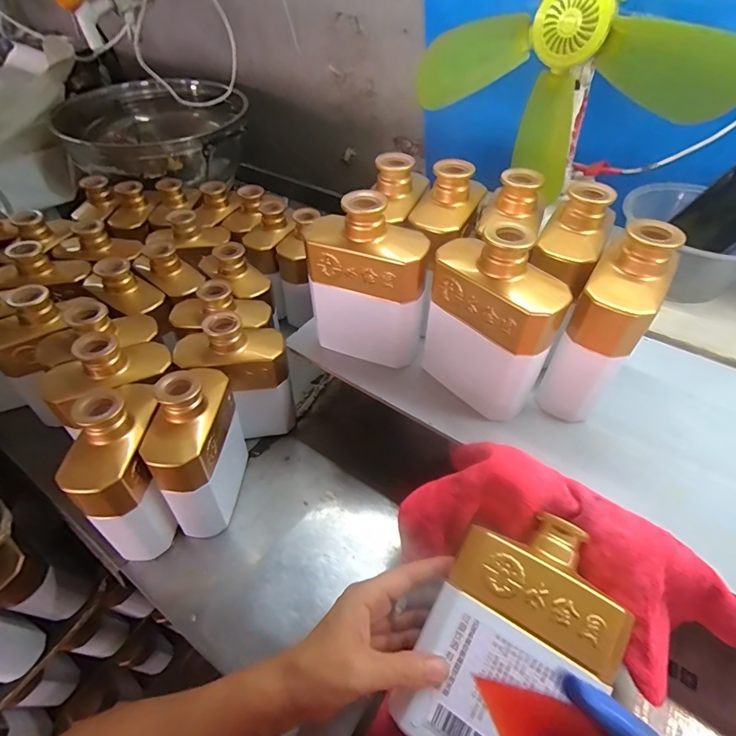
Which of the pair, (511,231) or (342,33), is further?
(342,33)

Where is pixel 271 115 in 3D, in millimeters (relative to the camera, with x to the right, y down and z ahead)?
(-203, -533, 866)

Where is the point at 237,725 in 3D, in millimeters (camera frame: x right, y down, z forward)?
(-87, 237, 272)

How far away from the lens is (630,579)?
28.1 cm

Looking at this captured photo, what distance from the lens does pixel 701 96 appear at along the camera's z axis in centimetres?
37.5

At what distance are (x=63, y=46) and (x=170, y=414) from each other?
2.481 ft

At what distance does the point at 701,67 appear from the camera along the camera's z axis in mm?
362

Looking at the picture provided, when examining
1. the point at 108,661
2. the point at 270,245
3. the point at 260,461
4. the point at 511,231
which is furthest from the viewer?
the point at 108,661

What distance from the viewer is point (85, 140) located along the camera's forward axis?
0.716 m

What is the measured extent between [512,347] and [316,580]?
28.4cm

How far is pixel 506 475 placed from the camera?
1.046 ft

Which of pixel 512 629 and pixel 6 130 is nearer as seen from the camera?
pixel 512 629

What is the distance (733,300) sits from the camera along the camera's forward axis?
0.478 metres

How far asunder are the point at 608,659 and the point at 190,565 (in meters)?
0.359

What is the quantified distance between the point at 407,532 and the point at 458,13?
66.7cm

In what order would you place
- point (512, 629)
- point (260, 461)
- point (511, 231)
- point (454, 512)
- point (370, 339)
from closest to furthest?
point (512, 629), point (511, 231), point (454, 512), point (370, 339), point (260, 461)

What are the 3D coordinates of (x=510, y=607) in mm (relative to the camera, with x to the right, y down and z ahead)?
(93, 156, 268)

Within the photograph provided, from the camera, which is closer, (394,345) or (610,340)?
(610,340)

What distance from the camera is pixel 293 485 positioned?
0.463 m

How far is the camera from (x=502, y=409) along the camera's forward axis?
0.377 m

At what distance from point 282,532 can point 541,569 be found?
0.257 metres

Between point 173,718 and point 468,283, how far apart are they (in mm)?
370

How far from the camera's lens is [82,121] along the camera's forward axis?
69.4 cm
